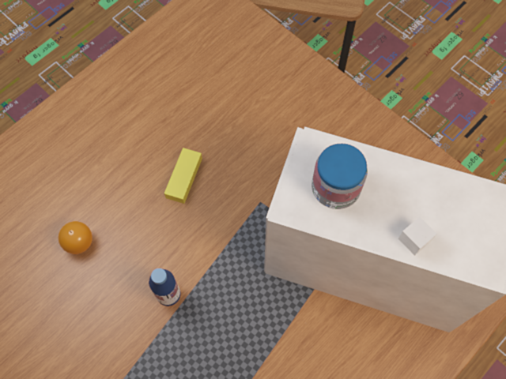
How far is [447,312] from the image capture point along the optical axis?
1259mm

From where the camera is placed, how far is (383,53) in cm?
249.4

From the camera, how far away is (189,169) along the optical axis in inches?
59.43

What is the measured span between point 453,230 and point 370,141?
19.60 inches

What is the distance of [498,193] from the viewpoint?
3.740 feet

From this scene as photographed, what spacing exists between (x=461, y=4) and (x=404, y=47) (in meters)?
0.33

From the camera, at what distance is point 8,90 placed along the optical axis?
95.91 inches

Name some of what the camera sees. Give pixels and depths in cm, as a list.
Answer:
- cube [417,236]: 106.6 cm
- block [183,175]: 150.3 cm

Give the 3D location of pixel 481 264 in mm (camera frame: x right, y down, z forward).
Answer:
(391, 129, 1088)

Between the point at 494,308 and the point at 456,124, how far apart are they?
111.0cm

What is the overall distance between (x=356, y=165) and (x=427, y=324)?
50.6cm

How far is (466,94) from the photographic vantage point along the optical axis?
241.7cm

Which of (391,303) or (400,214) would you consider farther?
(391,303)

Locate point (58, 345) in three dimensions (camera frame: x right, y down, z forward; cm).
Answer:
(-42.1, 33.8, 137.7)

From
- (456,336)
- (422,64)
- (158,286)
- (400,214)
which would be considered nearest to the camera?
(400,214)

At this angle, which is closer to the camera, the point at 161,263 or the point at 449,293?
the point at 449,293

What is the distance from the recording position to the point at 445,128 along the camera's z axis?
2360 mm

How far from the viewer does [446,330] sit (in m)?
1.37
